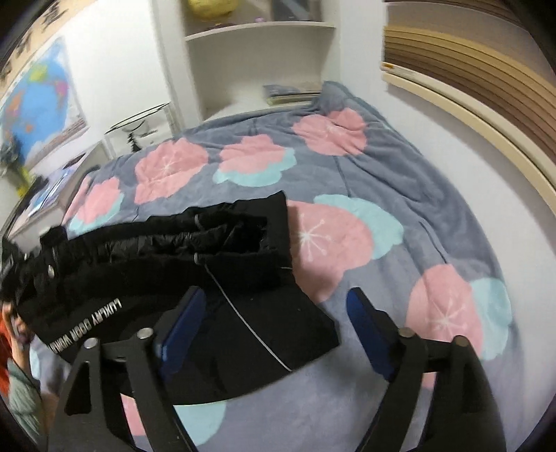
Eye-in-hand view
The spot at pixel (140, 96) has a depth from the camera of 707 millimeters.
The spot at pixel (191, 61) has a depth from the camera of 645 millimeters.
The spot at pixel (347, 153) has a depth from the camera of 553 millimeters.
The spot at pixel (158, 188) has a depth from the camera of 556 millimeters.
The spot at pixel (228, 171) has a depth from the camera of 553 millimeters.
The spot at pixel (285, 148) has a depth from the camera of 605 millimeters.
